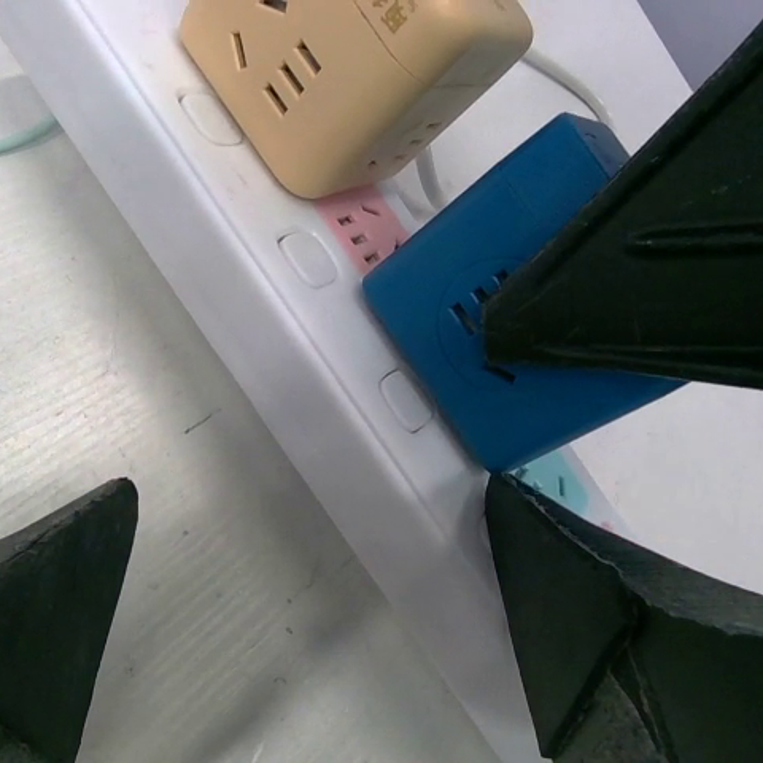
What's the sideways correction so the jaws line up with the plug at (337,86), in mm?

Right: 7 millimeters.

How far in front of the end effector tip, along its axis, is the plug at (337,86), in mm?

Roughly 54 millimeters.

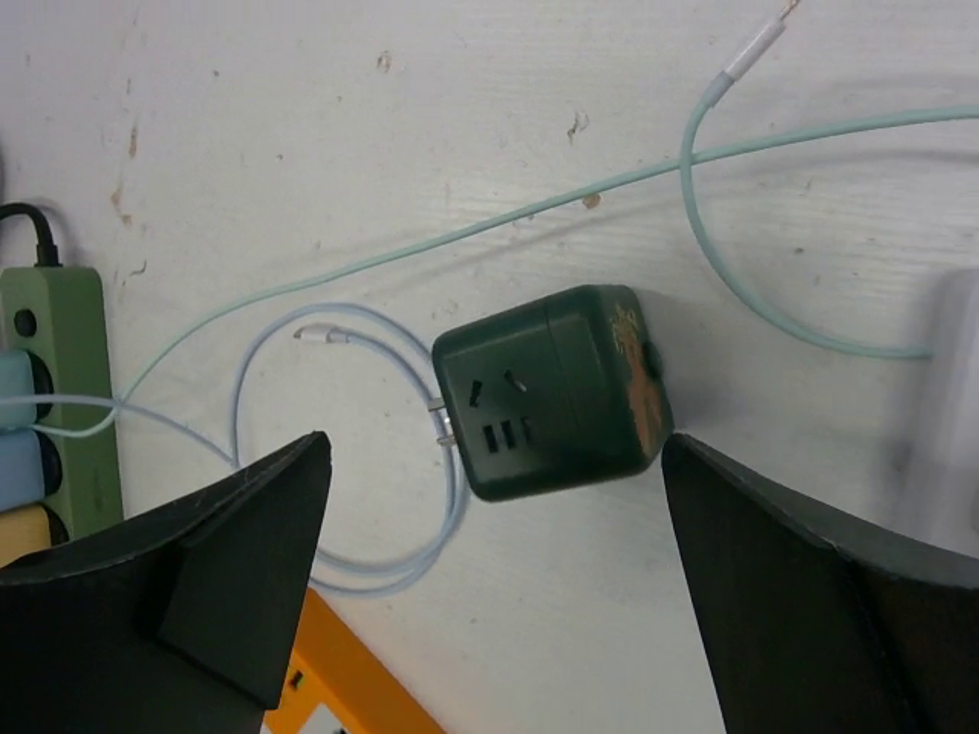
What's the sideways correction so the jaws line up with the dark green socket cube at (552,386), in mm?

Right: 16 millimeters.

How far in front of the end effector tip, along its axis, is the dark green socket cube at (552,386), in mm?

Roughly 26 millimeters.

